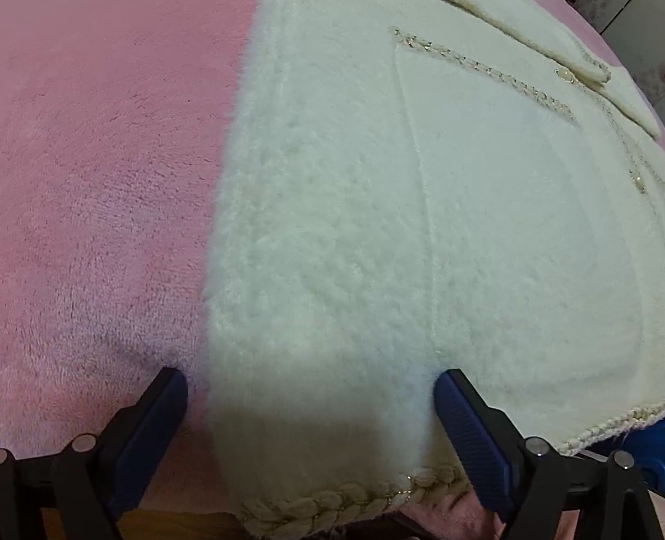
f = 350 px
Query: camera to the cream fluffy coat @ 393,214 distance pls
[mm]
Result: 134
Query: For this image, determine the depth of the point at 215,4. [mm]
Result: 166
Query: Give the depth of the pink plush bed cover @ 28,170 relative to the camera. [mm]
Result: 103
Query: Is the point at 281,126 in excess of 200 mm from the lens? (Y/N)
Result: N
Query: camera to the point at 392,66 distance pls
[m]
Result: 0.168
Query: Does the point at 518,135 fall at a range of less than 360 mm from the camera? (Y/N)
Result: Y
